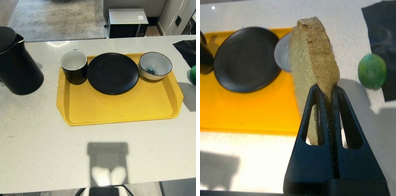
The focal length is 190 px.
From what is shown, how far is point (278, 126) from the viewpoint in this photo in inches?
18.36

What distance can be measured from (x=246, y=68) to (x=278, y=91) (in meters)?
0.114

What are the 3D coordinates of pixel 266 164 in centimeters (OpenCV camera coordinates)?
(-7.2, 15.4, 44.4)

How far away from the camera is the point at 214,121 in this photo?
0.508 meters

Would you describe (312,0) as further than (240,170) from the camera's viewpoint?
Yes

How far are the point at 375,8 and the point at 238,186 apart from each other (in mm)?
574

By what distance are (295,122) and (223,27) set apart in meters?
0.385

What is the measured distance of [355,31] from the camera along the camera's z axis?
50.4 cm

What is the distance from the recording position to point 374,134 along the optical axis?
1.356ft

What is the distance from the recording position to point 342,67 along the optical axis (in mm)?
481

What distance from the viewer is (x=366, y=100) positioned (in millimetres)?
441

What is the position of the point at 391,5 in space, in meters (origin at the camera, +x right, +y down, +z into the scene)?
(0.256, -0.252, 0.504)

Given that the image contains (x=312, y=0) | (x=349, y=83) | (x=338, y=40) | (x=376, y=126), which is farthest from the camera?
(x=312, y=0)

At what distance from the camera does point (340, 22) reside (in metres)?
0.522

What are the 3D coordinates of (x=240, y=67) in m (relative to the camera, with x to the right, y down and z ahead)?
(-0.157, -0.082, 0.531)

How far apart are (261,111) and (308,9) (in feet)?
1.064

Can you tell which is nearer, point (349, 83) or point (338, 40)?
point (349, 83)

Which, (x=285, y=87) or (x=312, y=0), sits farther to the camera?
(x=312, y=0)

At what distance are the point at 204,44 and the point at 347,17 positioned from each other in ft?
1.285

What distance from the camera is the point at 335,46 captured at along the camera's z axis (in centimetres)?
50.3

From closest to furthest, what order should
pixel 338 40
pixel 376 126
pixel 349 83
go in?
1. pixel 376 126
2. pixel 349 83
3. pixel 338 40

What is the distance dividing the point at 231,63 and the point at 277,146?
0.264 m

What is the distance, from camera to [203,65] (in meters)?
0.521
